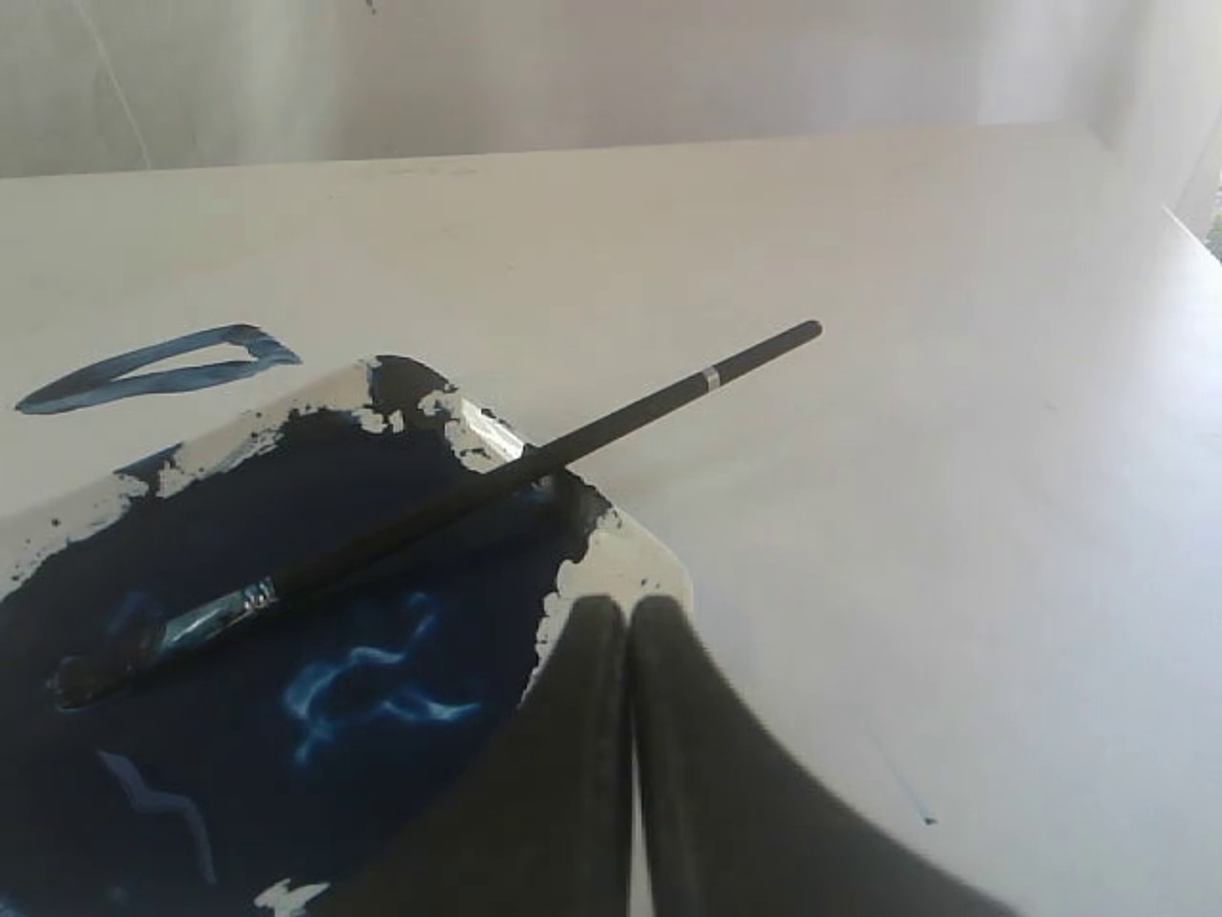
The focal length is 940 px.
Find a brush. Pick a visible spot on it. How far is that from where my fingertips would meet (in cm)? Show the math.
Where the fingertips would meet: pixel (621, 681), depth: about 12.0 cm
Brush: pixel (142, 650), depth: about 33.1 cm
Forward = object depth - fingertip depth = 33.1 - 12.0 = 21.1 cm
Right of the fingertips: about -16.4 cm
Down from the fingertips: about 4.8 cm
Straight-line distance = sqrt(forward^2 + right^2 + down^2) = sqrt(21.1^2 + (-16.4)^2 + 4.8^2) = 27.2 cm
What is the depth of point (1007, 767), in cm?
28.0
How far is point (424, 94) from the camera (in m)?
0.780
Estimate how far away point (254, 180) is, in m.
0.728
